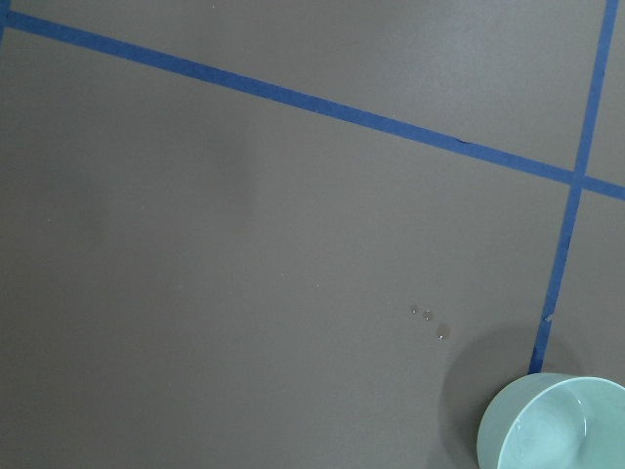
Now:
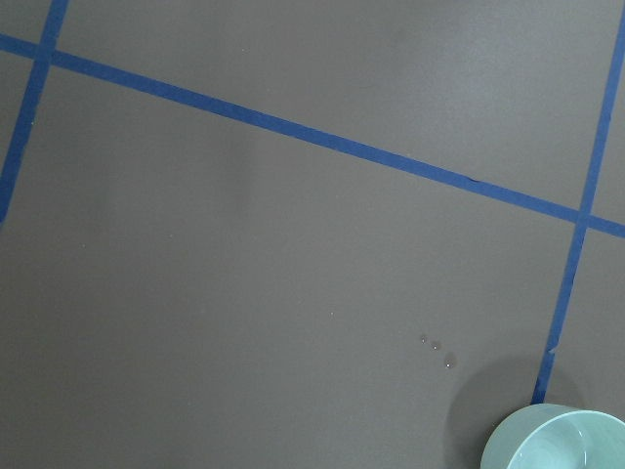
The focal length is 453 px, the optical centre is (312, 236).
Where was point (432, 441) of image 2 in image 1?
[426, 415]
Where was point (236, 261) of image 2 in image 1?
[214, 233]
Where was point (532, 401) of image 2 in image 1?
[529, 370]
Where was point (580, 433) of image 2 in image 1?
[579, 401]
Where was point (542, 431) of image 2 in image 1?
[540, 401]
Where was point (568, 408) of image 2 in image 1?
[567, 376]
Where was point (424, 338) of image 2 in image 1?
[415, 309]
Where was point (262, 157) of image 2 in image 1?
[237, 122]
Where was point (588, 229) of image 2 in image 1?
[583, 190]
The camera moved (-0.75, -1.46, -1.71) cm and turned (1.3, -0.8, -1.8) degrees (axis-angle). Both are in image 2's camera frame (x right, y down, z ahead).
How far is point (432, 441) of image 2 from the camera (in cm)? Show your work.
Same point in image 1: (426, 415)
Lens distortion: small
Corrected for the turn = (426, 415) rotated by (-1.3, 0.8, 1.8) degrees = (428, 431)
Disparity in y = 431 - 441 = -10 px
Pixels from centre = 431 - 236 = 195 px
Depth = (focal length · move down - pixels from centre · move ahead) / disparity = (453 · (-1.46) - 195 · (-1.71)) / (-10) = (-661.38 - (-333.45)) / (-10) = -327.93 / (-10) = 32.8 cm
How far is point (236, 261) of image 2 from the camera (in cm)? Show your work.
Same point in image 1: (214, 233)
Lens distortion: small
Corrected for the turn = (214, 233) rotated by (-1.3, 0.8, 1.8) degrees = (221, 240)
Disparity in y = 240 - 261 = -21 px
Pixels from centre = 240 - 236 = 4 px
Depth = (focal length · move down - pixels from centre · move ahead) / disparity = (453 · (-1.46) - 4 · (-1.71)) / (-21) = (-661.38 - (-6.84)) / (-21) = -654.54 / (-21) = 31.2 cm
